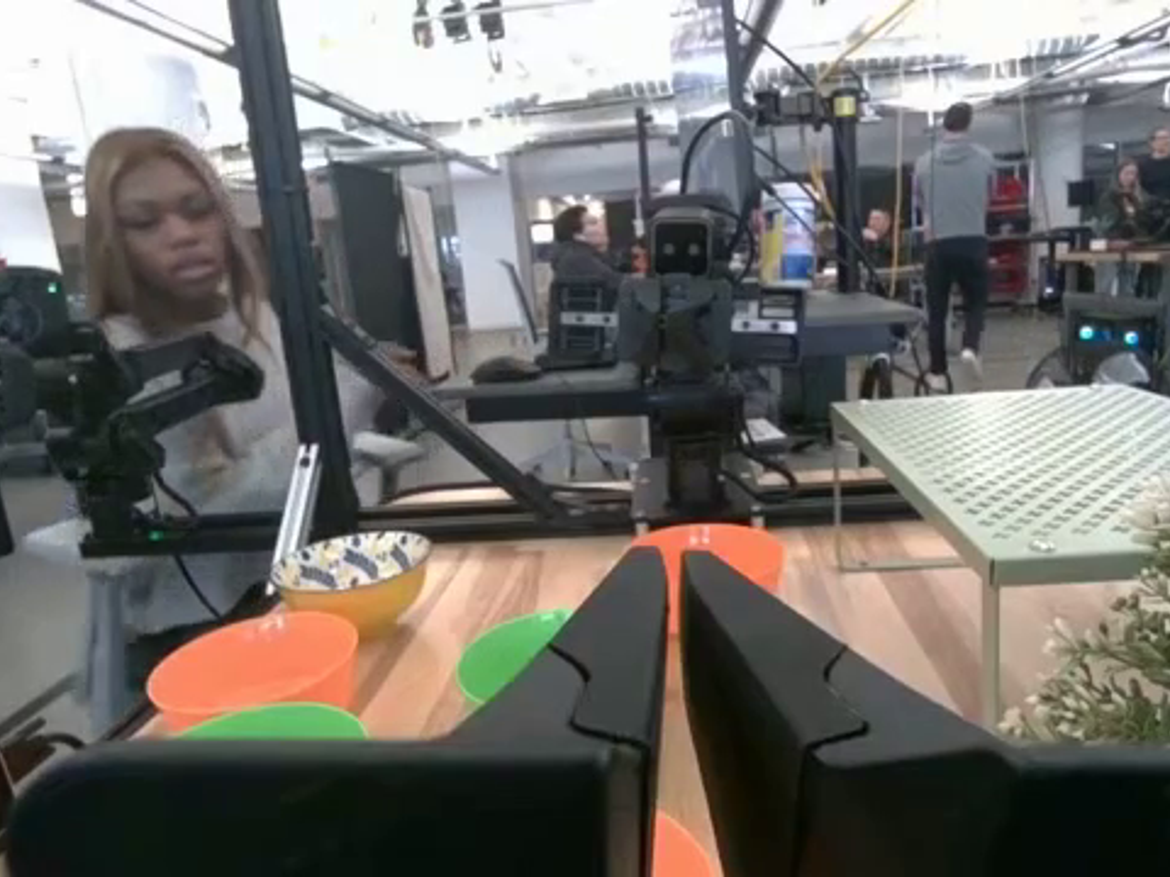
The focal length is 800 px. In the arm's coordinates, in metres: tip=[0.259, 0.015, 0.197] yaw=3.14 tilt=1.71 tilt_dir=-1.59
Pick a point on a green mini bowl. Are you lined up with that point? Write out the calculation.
Green mini bowl: pixel (513, 641)
Where the gripper would land if it went straight down: below the picture
Error right in the picture ≈ -0.077 m
Error up in the picture ≈ 0.351 m
Picture right, in the arm's axes = (cos(yaw), sin(yaw)) = (cos(3.14), sin(3.14)) = (-1.000, 0.002)
Picture up, in the arm's axes = (-sin(yaw), cos(yaw)) = (-0.002, -1.000)
Move = error right · picture right + error up · picture up = -0.077 · (-1.000, 0.002) + 0.351 · (-0.002, -1.000) = (0.076, -0.351) m
Target = tip + move = (0.259, 0.015) + (0.076, -0.351) = (0.335, -0.336) m
Distance to move = √(0.076² + (-0.351)²) = 0.359 m
Lined up (within 0.02 m)? 0.359 ≥ 0.02, so no
